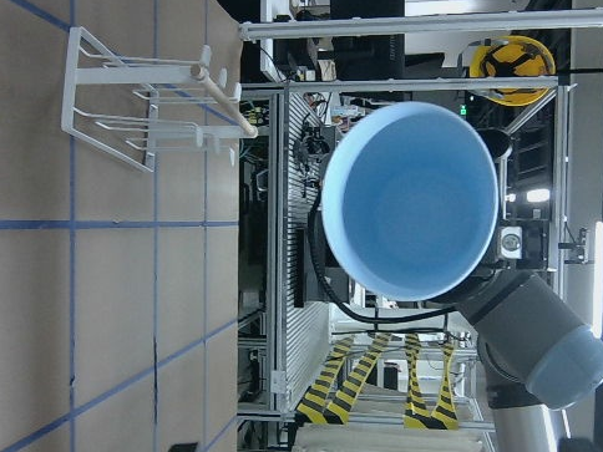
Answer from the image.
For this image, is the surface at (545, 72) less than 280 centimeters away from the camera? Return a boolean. true
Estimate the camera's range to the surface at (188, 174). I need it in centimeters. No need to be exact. about 112 centimeters
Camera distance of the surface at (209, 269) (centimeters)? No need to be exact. about 124 centimeters
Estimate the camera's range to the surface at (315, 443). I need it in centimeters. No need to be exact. about 224 centimeters
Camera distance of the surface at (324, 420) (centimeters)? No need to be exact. about 217 centimeters
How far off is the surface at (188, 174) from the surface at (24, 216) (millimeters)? about 490 millimeters
